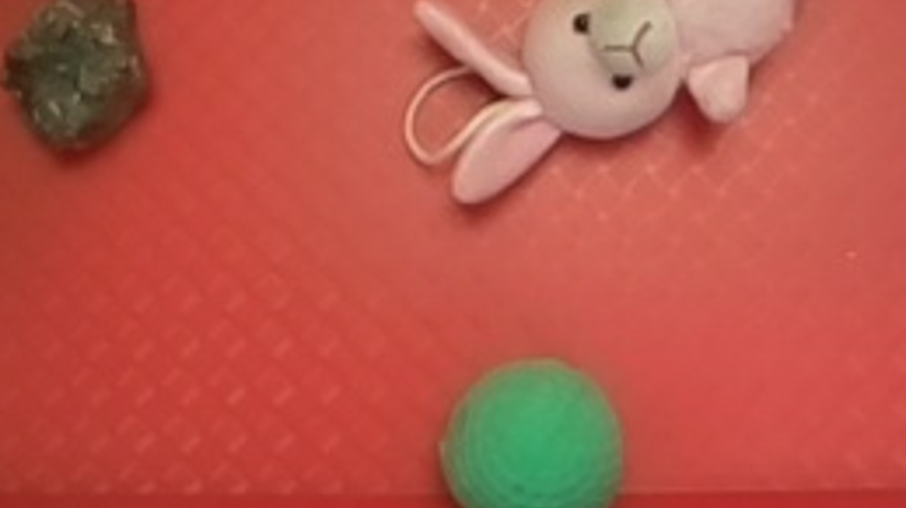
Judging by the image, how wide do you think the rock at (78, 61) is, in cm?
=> About 3.8 centimetres across.
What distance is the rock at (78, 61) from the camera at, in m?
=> The camera is 0.279 metres from the rock at (78, 61).
